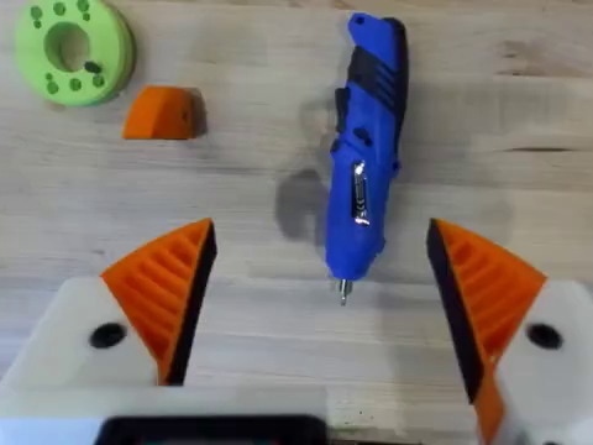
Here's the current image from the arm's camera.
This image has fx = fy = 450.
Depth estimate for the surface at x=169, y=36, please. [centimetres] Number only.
37.2
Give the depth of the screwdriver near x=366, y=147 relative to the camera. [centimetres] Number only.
33.5
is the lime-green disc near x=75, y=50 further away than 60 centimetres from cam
No
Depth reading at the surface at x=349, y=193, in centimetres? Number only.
34.2
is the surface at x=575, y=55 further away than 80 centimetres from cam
No
